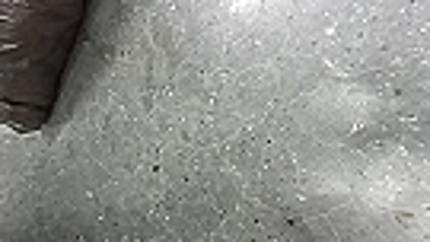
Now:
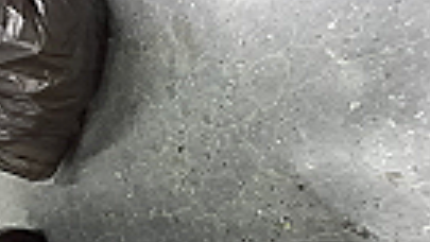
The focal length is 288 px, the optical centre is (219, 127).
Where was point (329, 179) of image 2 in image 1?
[325, 215]
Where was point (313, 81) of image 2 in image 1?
[307, 96]
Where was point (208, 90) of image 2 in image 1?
[188, 103]
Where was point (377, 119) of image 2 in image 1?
[384, 144]
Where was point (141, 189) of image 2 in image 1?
[113, 212]
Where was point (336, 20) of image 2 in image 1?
[335, 24]
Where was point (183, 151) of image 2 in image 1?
[158, 171]
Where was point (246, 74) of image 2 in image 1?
[230, 86]
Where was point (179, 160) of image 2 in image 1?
[154, 182]
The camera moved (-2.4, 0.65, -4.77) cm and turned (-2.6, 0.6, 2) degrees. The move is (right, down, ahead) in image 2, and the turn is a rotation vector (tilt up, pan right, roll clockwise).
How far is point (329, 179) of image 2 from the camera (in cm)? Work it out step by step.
Match in image 1: (325, 215)
Lens distortion: small
With the camera's turn undone = (325, 215) rotated by (2.6, -0.6, -2) degrees = (323, 197)
Disparity in y = 197 - 179 = 18 px
Pixels from centre = 197 - 127 = 70 px
Depth = (focal length * move down - pixels from centre * move ahead) / disparity = (288 * 0.65 - 70 * (-4.77)) / 18 = (187.2 - (-333.9)) / 18 = 521.1 / 18 = 29.0 cm
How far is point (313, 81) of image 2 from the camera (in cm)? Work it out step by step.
Match in image 1: (307, 96)
Lens distortion: small
With the camera's turn undone = (307, 96) rotated by (2.6, -0.6, -2) degrees = (303, 80)
Disparity in x = 303 - 313 = -10 px
Pixels from centre = 303 - 219 = 84 px
Depth = (focal length * move right - pixels from centre * move ahead) / disparity = (288 * (-2.4) - 84 * (-4.77)) / (-10) = (-691.2 - (-400.68)) / (-10) = -290.52 / (-10) = 29.1 cm
